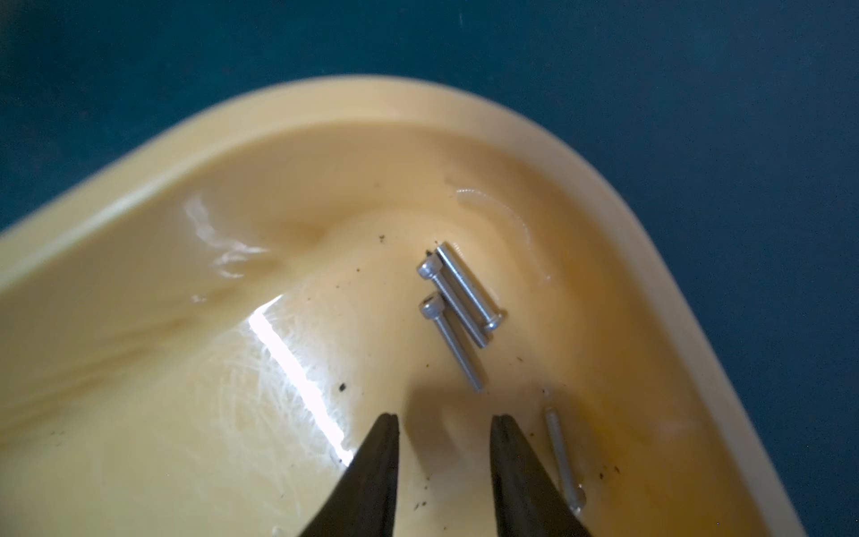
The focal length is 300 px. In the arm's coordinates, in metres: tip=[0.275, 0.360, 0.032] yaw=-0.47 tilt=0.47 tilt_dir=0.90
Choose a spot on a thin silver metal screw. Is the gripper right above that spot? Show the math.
Thin silver metal screw: pixel (481, 303)
Where the gripper would land: (429, 414)
Error right in the image ≈ 0.019 m
Error up in the image ≈ 0.039 m
Image right, in the arm's axes = (cos(yaw), sin(yaw)) = (cos(-0.47), sin(-0.47)) = (0.892, -0.453)
Image up, in the arm's axes = (-sin(yaw), cos(yaw)) = (0.453, 0.892)
Move = error right × image right + error up × image up = 0.019 × (0.892, -0.453) + 0.039 × (0.453, 0.892) = (0.035, 0.026) m
Goal = tip + move = (0.275, 0.360) + (0.035, 0.026) = (0.310, 0.386) m
Distance to move = √(0.035² + 0.026²) = 0.044 m
Lined up (within 0.02 m)? 0.044 ≥ 0.02, so no
